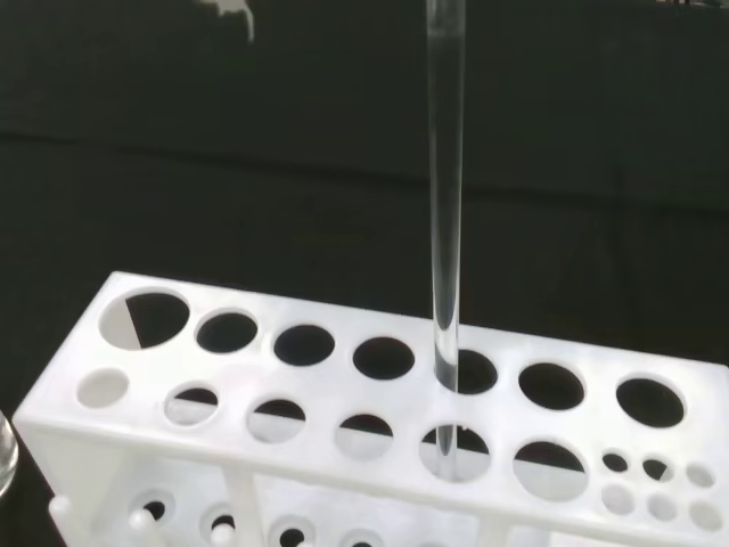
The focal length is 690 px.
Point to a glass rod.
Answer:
[444, 228]

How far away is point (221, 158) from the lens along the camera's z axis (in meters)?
0.477

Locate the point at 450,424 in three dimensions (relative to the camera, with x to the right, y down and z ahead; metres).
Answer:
(0.026, 0.048, 0.221)

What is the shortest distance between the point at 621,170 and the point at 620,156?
16 millimetres

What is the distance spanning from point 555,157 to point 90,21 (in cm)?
43.5

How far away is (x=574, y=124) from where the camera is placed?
0.511 m

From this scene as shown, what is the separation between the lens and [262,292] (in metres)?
0.383

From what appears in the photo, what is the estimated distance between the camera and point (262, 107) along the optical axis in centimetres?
52.6

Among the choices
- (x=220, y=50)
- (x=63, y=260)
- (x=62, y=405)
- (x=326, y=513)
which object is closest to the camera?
(x=62, y=405)

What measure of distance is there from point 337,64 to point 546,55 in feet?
0.577

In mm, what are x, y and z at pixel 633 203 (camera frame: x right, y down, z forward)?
(168, -45, 442)

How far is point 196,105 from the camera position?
0.528m

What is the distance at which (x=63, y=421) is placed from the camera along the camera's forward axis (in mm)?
219

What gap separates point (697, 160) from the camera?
0.477 meters

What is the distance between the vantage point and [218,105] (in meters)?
0.529

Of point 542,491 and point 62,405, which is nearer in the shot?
point 62,405

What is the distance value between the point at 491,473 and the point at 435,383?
3.6 centimetres

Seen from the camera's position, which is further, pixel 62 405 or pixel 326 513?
pixel 326 513
